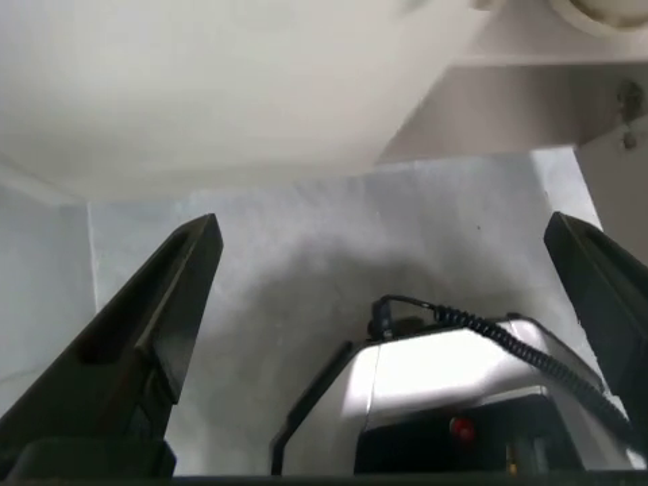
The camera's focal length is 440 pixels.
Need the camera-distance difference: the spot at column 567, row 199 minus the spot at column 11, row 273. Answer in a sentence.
The additional distance from the camera to the spot at column 567, row 199, beyond the spot at column 11, row 273, is 0.321 m.
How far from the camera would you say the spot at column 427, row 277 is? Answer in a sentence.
The spot at column 427, row 277 is at a depth of 0.796 m.
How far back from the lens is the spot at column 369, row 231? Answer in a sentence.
Measured from the camera, the spot at column 369, row 231 is 0.787 m away.
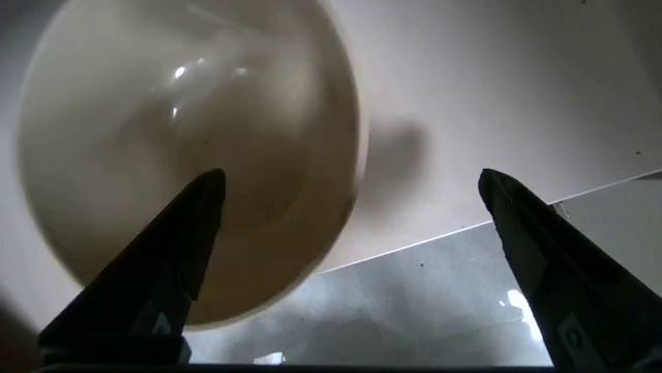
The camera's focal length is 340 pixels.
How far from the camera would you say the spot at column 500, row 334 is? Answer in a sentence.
The spot at column 500, row 334 is at a depth of 0.564 m.
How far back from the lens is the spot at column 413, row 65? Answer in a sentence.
Measured from the camera, the spot at column 413, row 65 is 0.184 m away.
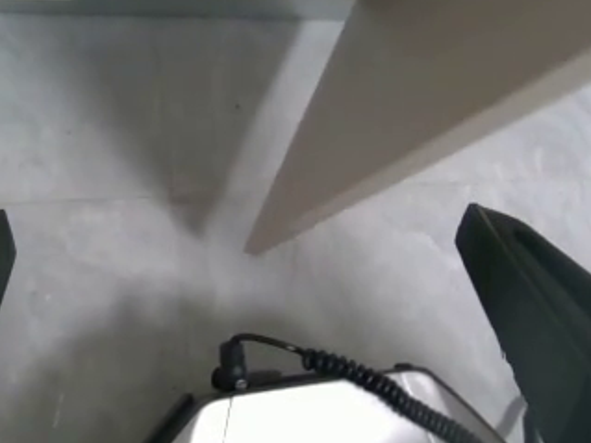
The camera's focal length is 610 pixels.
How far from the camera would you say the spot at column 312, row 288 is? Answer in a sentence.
The spot at column 312, row 288 is at a depth of 0.883 m.
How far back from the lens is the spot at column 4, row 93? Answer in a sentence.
Measured from the camera, the spot at column 4, row 93 is 0.758 m away.
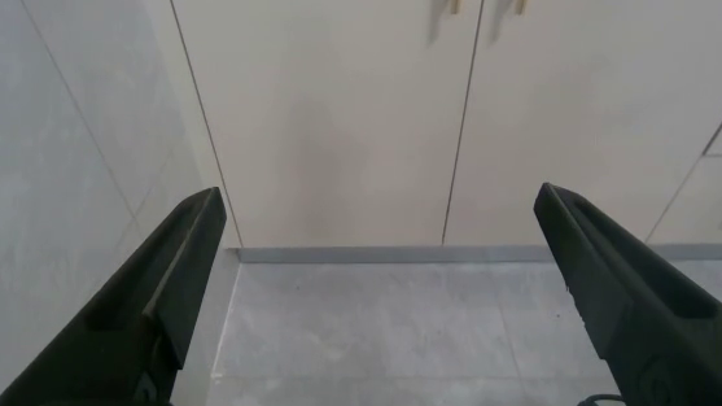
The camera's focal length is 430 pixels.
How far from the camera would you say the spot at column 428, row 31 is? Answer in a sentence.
The spot at column 428, row 31 is at a depth of 0.574 m.
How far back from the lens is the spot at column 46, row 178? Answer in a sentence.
Measured from the camera, the spot at column 46, row 178 is 0.421 m away.
